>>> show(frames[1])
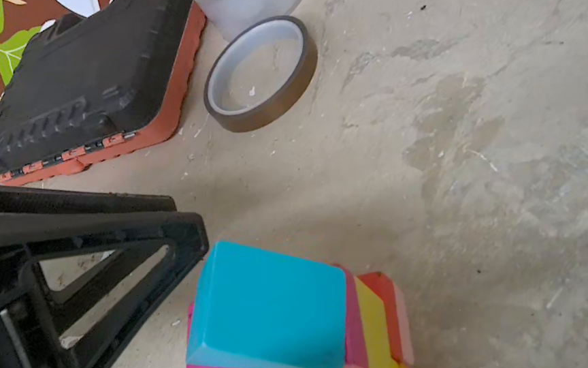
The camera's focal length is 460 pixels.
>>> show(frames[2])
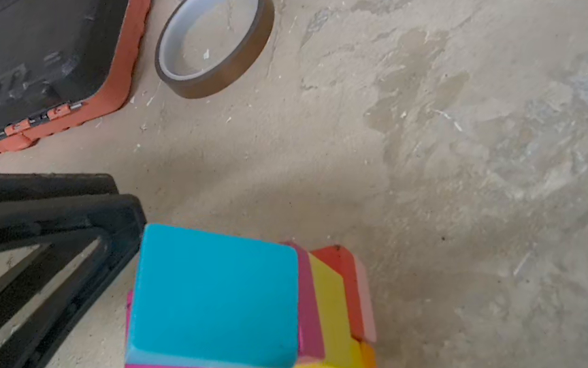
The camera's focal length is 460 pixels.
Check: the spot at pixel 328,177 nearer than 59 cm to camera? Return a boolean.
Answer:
True
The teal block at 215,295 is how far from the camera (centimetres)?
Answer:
11.4
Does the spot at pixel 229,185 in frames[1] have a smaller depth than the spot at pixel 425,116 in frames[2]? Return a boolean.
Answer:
False
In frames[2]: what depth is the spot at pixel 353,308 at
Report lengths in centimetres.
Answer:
16.7
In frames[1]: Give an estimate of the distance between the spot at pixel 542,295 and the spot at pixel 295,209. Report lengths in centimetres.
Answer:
12.9
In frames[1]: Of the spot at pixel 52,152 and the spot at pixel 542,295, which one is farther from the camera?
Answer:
spot at pixel 52,152
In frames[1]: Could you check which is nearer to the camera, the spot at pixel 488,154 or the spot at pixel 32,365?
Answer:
spot at pixel 32,365
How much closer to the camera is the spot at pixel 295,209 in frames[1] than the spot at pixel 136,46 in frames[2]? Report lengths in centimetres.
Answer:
7.3
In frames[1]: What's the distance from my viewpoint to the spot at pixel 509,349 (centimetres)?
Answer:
20.0
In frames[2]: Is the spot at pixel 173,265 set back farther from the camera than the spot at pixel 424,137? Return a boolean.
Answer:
False
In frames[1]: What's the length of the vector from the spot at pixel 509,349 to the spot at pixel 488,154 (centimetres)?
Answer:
8.8
